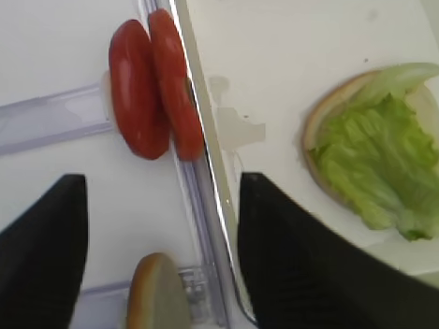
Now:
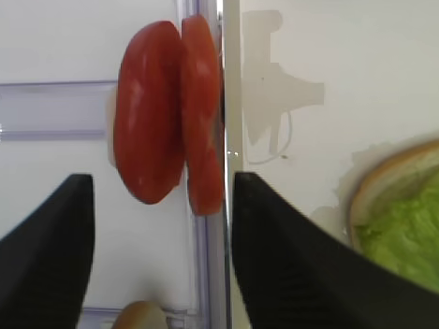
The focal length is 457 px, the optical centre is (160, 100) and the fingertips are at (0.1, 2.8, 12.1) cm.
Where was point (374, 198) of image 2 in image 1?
[317, 127]
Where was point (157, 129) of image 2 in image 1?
[144, 96]
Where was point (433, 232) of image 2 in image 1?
[362, 136]
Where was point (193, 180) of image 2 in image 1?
[178, 132]
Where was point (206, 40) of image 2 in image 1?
[169, 23]
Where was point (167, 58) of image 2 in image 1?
[141, 47]
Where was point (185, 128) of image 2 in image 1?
[164, 95]
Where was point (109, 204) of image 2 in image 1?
[113, 185]
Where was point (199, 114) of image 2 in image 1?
[173, 77]
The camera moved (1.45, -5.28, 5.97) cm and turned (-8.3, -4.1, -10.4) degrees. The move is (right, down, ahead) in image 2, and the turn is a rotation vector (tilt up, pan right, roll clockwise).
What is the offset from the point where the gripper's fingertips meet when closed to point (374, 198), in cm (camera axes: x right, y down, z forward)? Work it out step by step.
Match in image 1: (317, 127)
Lens distortion: small
With the camera's turn undone = (317, 127) rotated by (8.3, 4.1, 10.4) degrees = (352, 93)
Disparity in y = 93 - 198 = -105 px
Pixels from centre = 93 - 100 = -7 px
Depth = (focal length * move down - pixels from centre * move ahead) / disparity = (457 * (-5.28) - (-7) * 5.97) / (-105) = (-2412.96 - (-41.79)) / (-105) = -2371.17 / (-105) = 22.6 cm
Right of the camera = (x - centre x) * depth / focal length = (374 - 160) * 22.6 / 457 = 10.6 cm
Down from the camera = (y - centre y) * depth / focal length = (198 - 100) * 22.6 / 457 = 4.8 cm
Offset = (right, down, depth) - fingertips = (10.6, 4.8, 22.6) - (0.1, 2.8, 12.1) = (10.5, 2.0, 10.5) cm
Would the fingertips close on that exact spot? no
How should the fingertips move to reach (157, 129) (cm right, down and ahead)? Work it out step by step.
Match in image 1: (144, 96)
Lens distortion: small
With the camera's turn undone = (144, 96) rotated by (8.3, 4.1, 10.4) degrees = (184, 30)
Disparity in y = 30 - 129 = -99 px
Pixels from centre = 30 - 100 = -70 px
Depth = (focal length * move down - pixels from centre * move ahead) / disparity = (457 * (-5.28) - (-70) * 5.97) / (-99) = (-2412.96 - (-417.9)) / (-99) = -1995.06 / (-99) = 20.2 cm
Right of the camera = (x - centre x) * depth / focal length = (157 - 160) * 20.2 / 457 = -0.1 cm
Down from the camera = (y - centre y) * depth / focal length = (129 - 100) * 20.2 / 457 = 1.3 cm
Offset = (right, down, depth) - fingertips = (-0.1, 1.3, 20.2) - (0.1, 2.8, 12.1) = (-0.2, -1.5, 8.1) cm
Would the fingertips close on that exact spot? no
